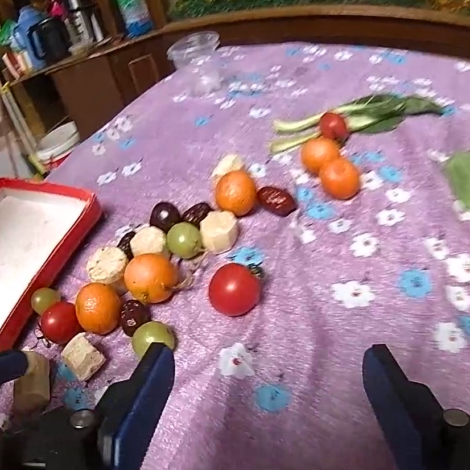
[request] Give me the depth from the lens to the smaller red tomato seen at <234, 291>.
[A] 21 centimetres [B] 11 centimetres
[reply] [A]
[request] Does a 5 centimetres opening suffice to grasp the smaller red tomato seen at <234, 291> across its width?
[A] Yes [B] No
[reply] [A]
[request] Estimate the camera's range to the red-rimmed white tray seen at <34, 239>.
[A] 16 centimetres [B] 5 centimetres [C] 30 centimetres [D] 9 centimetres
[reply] [C]
